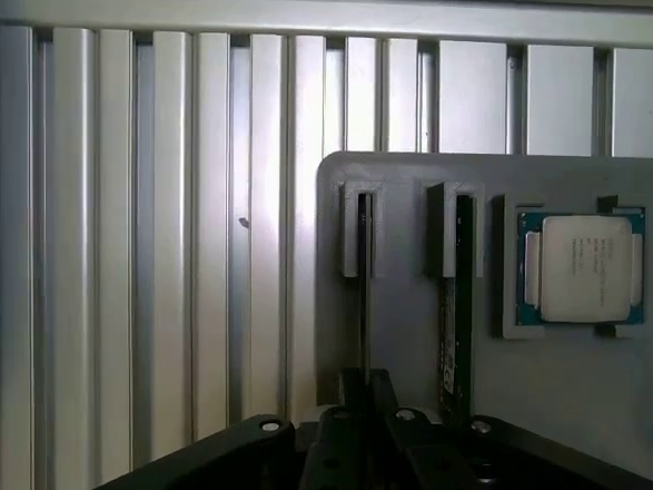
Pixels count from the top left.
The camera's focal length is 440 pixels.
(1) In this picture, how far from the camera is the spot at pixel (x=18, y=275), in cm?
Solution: Depth: 18.0 centimetres.
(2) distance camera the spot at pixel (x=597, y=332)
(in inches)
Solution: 7.3 inches or so.
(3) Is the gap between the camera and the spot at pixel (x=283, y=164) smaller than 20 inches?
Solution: yes
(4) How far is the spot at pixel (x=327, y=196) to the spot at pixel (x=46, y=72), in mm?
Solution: Straight line: 129 millimetres.
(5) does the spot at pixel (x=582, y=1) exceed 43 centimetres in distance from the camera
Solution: no
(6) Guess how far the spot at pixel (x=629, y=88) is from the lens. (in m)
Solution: Maybe 0.193 metres.
